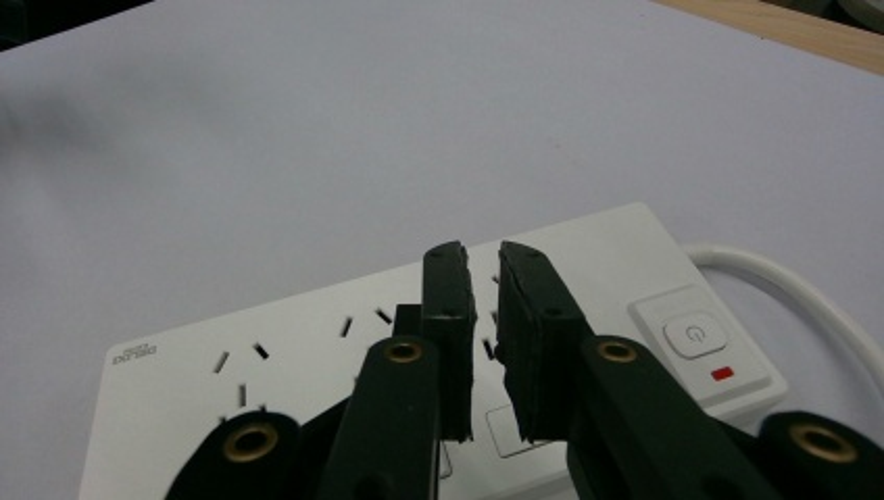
The power switch at pixel [695, 332]: how wide? In cm, please.
Measured across, the power switch at pixel [695, 332] comes to 1.3 cm.

How far is the power switch at pixel [695, 332] from where the picture was taken? In cm, please.
The power switch at pixel [695, 332] appears at a camera distance of 14.5 cm.

